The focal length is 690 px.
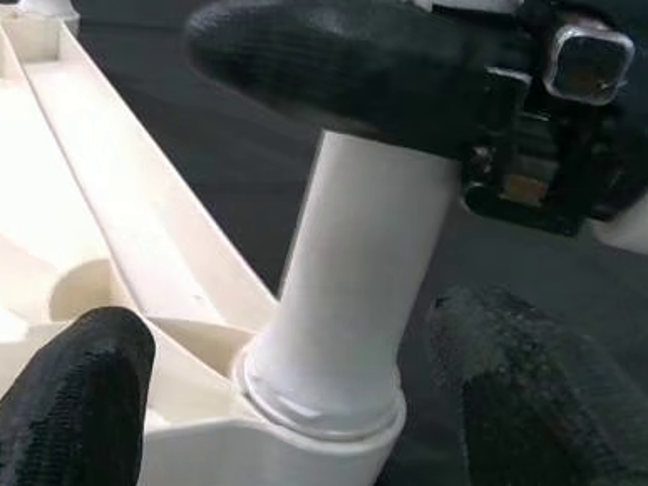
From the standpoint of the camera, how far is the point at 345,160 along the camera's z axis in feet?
0.53

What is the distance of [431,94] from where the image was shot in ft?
0.44

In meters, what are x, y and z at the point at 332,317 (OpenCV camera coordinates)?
(0.002, 0.020, 0.185)

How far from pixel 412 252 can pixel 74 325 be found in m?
0.10

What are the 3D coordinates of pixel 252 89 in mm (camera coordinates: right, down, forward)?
(-15, -32, 141)

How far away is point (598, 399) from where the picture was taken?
70 millimetres

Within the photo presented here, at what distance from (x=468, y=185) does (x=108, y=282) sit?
13.5 centimetres

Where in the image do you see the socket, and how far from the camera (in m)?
[318, 433], 0.194 m

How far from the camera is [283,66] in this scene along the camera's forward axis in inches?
5.39

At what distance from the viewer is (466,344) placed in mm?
87

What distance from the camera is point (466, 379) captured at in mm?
85

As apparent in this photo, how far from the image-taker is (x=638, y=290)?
430mm

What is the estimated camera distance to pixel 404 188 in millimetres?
160

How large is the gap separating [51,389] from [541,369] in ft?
0.17

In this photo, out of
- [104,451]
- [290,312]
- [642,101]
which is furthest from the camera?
[290,312]

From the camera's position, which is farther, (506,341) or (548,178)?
(548,178)

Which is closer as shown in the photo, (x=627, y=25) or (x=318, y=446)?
(x=627, y=25)

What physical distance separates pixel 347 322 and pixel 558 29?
8.9 centimetres
